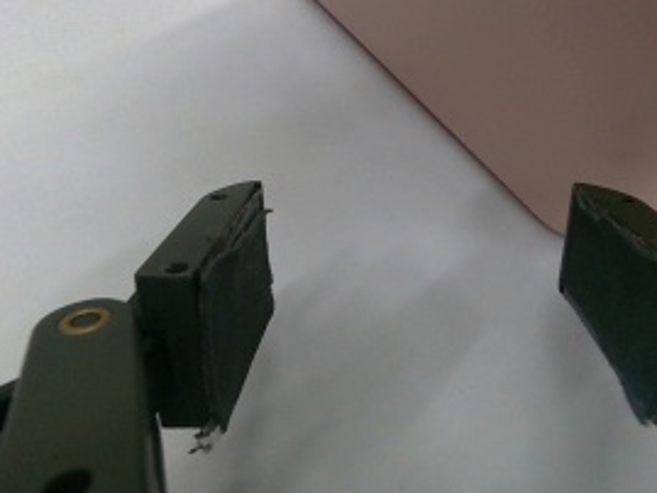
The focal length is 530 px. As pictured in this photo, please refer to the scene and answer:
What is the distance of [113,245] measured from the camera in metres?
0.132

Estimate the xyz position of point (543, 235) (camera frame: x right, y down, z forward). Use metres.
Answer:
(0.055, -0.003, 0.131)

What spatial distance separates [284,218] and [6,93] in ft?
0.284

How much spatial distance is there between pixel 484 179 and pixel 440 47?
41 mm

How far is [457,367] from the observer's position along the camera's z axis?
11.7 cm

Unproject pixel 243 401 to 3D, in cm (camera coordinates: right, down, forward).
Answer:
(-1.8, 3.3, 11.5)

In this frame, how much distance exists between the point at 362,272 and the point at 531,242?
0.044 metres

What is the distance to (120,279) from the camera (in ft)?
0.419

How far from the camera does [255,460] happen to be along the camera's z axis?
110mm

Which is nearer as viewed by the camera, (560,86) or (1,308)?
(560,86)

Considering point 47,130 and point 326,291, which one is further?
point 47,130

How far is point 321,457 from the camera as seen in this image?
10.9cm

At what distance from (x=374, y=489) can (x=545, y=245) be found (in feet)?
0.231

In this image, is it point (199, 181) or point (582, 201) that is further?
point (199, 181)

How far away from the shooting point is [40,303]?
12.5cm

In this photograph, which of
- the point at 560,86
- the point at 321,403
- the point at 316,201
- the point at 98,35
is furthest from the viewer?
the point at 98,35

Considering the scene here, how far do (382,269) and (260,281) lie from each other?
40mm

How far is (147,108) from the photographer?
0.150 meters

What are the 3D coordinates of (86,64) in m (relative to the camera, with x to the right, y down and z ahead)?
(-0.069, -0.052, 0.158)

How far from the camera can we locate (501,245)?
0.425ft

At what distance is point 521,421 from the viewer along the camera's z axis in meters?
0.111

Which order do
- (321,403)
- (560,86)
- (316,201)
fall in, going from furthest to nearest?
1. (316,201)
2. (321,403)
3. (560,86)
